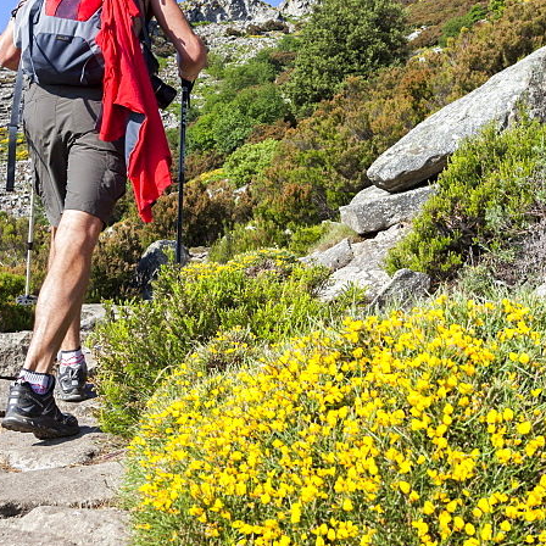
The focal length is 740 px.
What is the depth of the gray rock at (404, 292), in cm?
473.4
